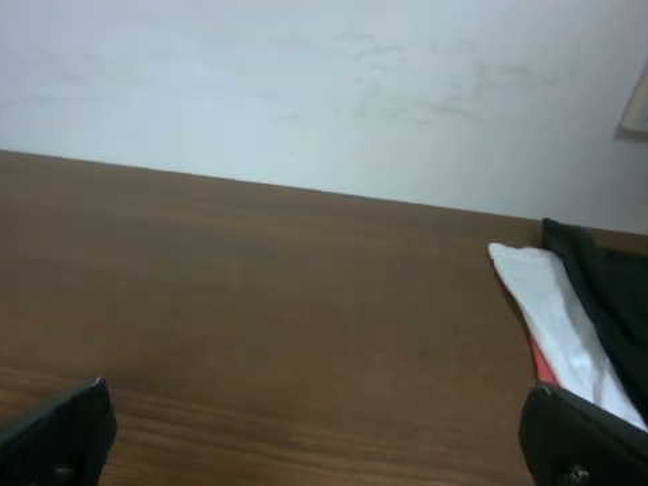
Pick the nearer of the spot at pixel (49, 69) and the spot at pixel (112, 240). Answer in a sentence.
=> Depth-wise, of the spot at pixel (49, 69) and the spot at pixel (112, 240), the nearer is the spot at pixel (112, 240).
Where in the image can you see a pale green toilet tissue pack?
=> I don't see a pale green toilet tissue pack.
